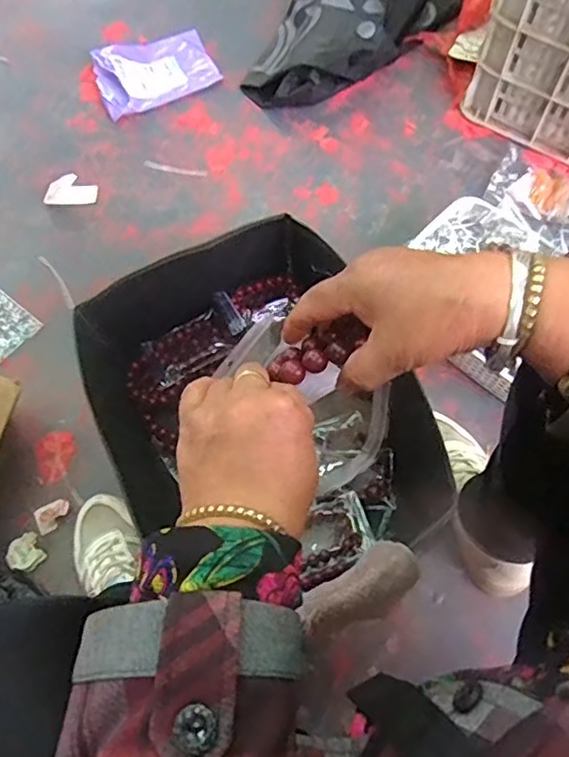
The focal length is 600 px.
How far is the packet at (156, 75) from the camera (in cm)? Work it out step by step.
Endpoints: (97, 88), (207, 52)
True size ≈ 20.5 cm
Size in pixels = √((207 - 97)² + (88 - 52)²) = 116 px
Distance = focal length × true size / size in pixels = 600 × 20.5 / 116 = 106.0 cm
